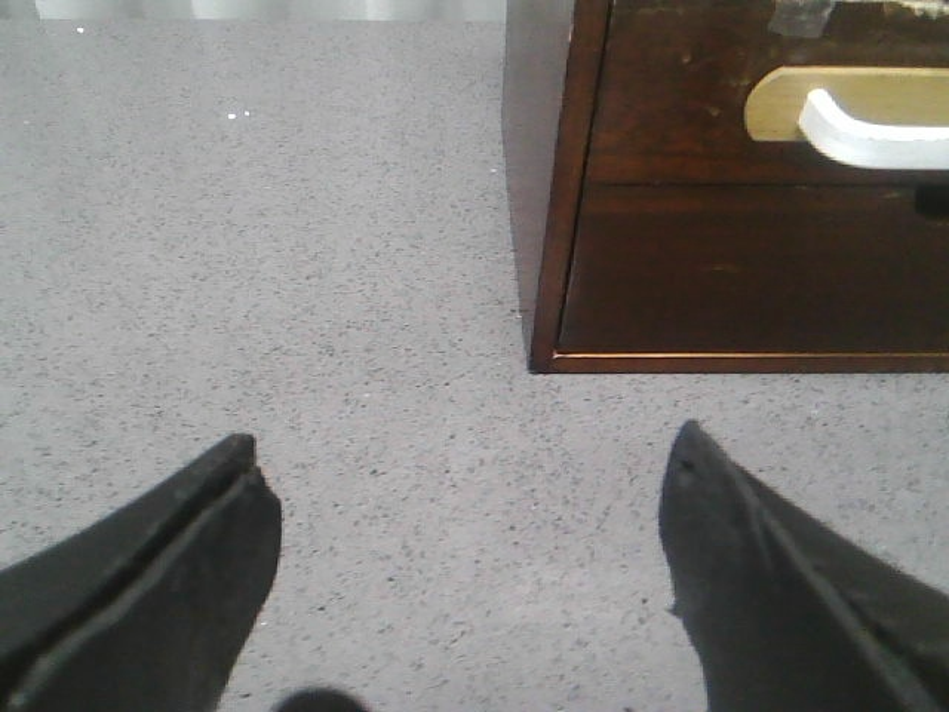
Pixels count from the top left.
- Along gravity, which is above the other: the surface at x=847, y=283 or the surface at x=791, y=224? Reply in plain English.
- The surface at x=791, y=224 is higher.
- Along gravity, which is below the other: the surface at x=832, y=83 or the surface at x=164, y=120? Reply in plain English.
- The surface at x=164, y=120 is lower.
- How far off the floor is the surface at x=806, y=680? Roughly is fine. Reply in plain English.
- Its height is 20 centimeters.
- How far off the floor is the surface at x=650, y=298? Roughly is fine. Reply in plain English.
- It's 5 centimeters up.
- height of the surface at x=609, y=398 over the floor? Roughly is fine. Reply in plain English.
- It's 0 centimeters up.
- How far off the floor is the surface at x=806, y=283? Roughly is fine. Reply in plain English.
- It's 6 centimeters up.
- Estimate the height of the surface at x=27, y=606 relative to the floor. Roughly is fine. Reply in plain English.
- Its height is 21 centimeters.
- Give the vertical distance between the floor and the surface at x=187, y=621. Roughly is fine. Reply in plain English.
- Its height is 20 centimeters.
